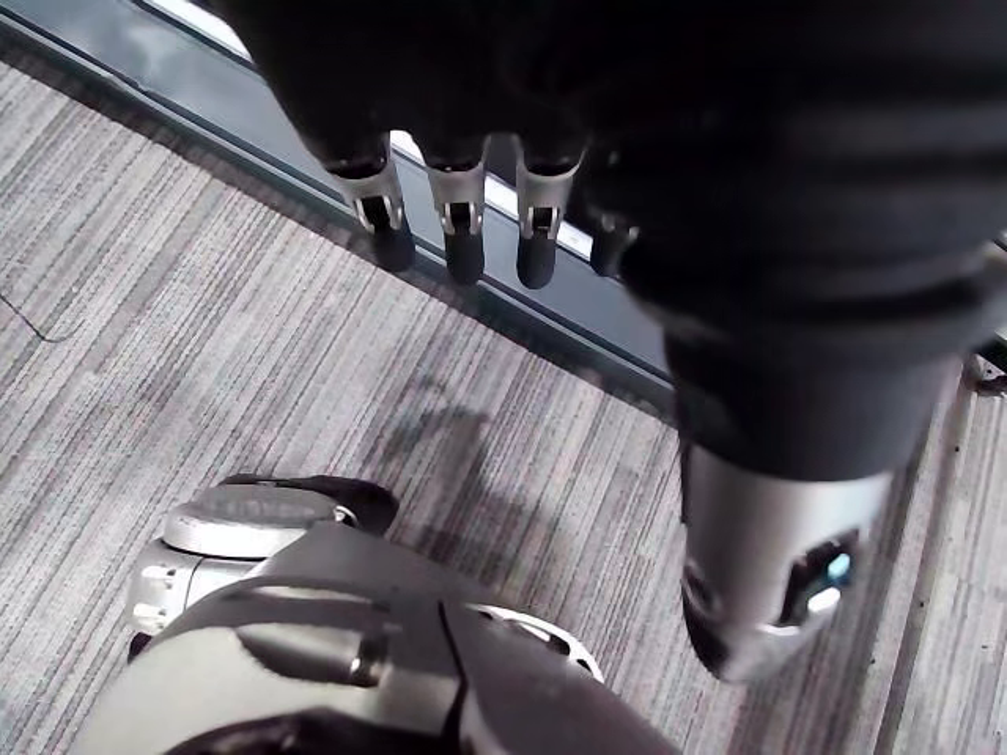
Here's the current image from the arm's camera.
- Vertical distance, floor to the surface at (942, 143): 0.53 metres
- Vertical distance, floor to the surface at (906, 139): 0.53 metres
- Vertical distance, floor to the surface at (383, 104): 0.49 metres
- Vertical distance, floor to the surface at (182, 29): 0.13 metres
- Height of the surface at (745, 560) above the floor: 0.49 metres
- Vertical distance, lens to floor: 0.56 metres
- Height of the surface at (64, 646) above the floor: 0.00 metres
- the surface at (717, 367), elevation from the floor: 0.50 metres
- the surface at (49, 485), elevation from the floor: 0.00 metres
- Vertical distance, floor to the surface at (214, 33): 0.13 metres
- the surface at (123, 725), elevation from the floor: 0.42 metres
